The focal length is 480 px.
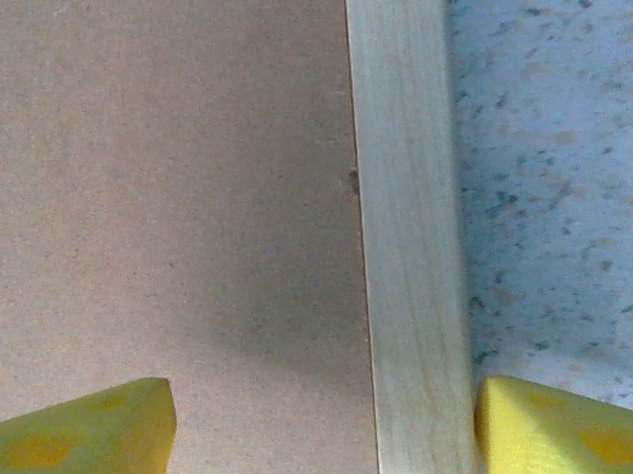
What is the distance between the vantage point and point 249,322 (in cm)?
12.2

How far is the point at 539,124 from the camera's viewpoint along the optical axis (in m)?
0.103

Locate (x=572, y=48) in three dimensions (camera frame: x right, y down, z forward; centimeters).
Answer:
(5.5, -4.0, 10.0)

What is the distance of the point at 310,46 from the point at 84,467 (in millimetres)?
94

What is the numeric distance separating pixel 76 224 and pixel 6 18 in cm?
6.2

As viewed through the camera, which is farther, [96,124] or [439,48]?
[96,124]

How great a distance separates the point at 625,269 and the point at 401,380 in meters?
0.053

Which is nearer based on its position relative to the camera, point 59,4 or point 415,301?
point 415,301

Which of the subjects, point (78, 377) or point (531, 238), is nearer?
point (531, 238)

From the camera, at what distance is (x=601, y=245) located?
0.331 feet

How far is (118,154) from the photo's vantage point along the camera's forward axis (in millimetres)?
127

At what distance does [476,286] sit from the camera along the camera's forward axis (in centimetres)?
11.0

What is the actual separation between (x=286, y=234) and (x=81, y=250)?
0.197 ft

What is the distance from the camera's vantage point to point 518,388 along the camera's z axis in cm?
8.3

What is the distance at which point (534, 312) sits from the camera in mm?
106

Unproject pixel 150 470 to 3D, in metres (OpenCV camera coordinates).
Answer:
(-0.029, 0.041, 0.084)

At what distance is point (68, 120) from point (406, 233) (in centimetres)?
9.9

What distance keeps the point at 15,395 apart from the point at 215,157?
9.5 centimetres

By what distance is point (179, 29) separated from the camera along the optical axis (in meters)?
0.120

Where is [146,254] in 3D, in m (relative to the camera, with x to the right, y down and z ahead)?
(-0.045, 0.005, 0.127)

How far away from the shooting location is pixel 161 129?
0.404 ft
